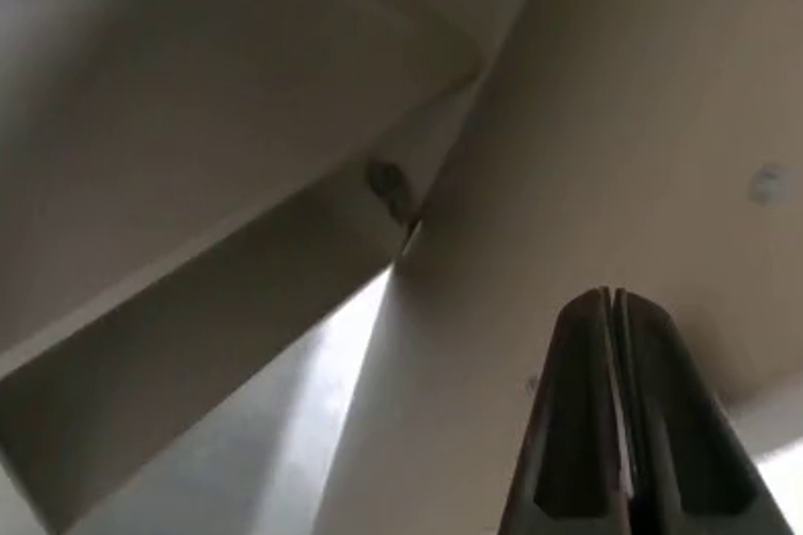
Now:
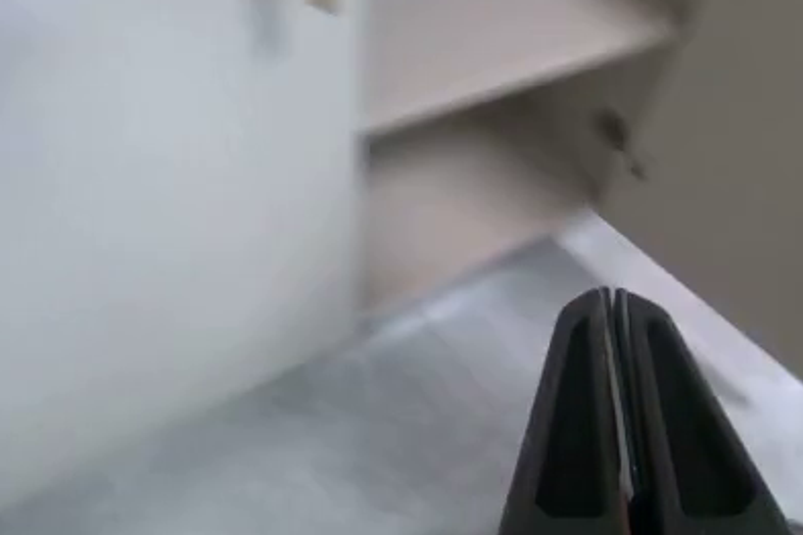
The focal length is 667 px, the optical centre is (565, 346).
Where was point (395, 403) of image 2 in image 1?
out of view
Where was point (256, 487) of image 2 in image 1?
out of view
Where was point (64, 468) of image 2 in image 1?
out of view
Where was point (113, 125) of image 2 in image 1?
out of view
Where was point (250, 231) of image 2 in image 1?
out of view
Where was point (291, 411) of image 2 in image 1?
out of view
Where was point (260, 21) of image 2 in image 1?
out of view
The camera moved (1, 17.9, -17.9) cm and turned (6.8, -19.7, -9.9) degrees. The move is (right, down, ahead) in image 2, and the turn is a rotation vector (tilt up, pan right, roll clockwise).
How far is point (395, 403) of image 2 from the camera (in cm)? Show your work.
Match in image 1: out of view, so can't triangulate
Estimated depth ≈ 84.6 cm
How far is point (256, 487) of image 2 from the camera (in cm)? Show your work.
Match in image 1: out of view, so can't triangulate
Estimated depth ≈ 75.4 cm
